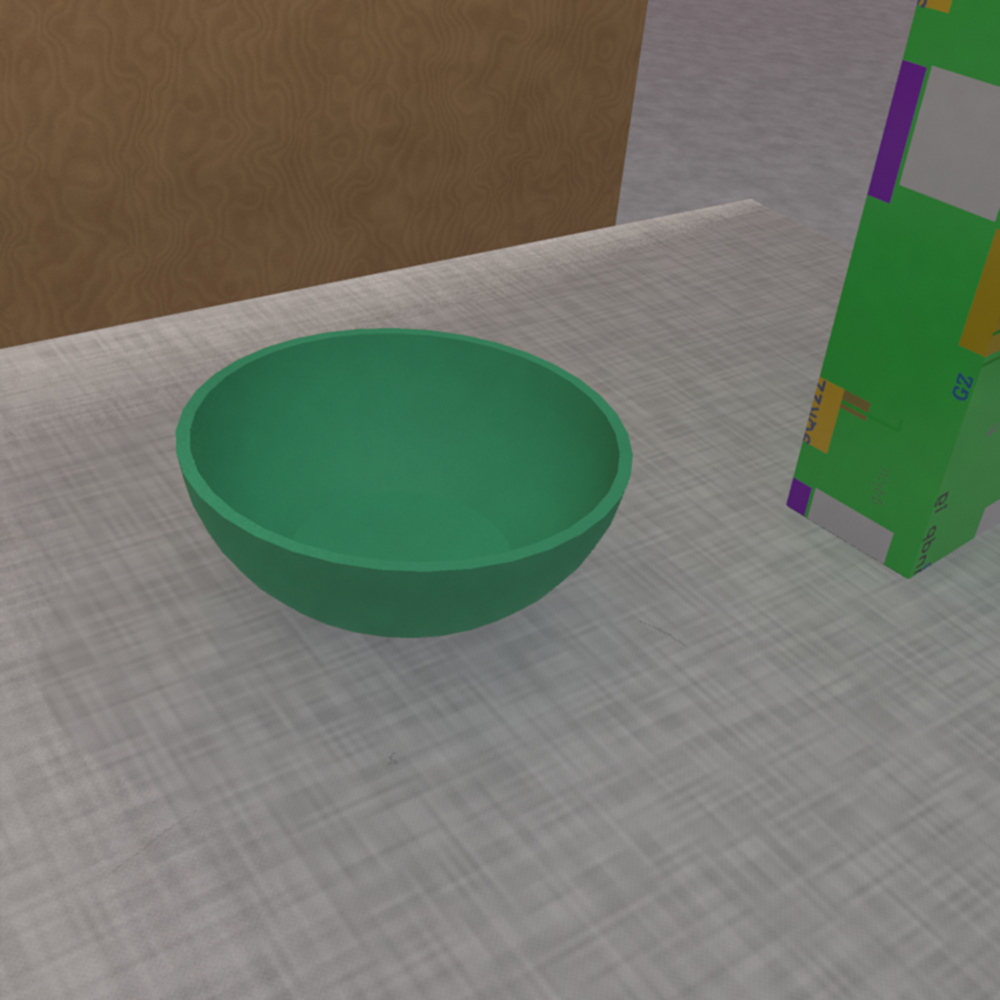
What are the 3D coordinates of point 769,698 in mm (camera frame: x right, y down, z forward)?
(60, 44, 278)

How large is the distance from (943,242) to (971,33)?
44 mm

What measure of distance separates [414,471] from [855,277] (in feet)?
0.39

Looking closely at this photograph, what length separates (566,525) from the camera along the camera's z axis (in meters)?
0.30

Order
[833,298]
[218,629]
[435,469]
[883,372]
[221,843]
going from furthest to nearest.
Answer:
[833,298] > [435,469] > [883,372] > [218,629] > [221,843]

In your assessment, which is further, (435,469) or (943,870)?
(435,469)

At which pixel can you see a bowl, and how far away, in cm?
(402, 476), 32.6 cm

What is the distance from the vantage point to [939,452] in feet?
0.98

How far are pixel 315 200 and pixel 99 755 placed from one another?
0.33 m

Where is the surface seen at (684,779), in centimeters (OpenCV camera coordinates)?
(3.8, 5.7, 25.6)

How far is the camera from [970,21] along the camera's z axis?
0.854 feet

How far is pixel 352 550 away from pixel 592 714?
0.07 m

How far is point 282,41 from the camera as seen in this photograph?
48.0cm

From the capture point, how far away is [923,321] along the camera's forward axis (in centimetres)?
29.1

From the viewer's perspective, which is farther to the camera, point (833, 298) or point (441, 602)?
point (833, 298)

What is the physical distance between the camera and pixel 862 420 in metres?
0.31

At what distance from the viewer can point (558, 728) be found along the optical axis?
265 mm

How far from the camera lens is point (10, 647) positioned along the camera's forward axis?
0.27 m
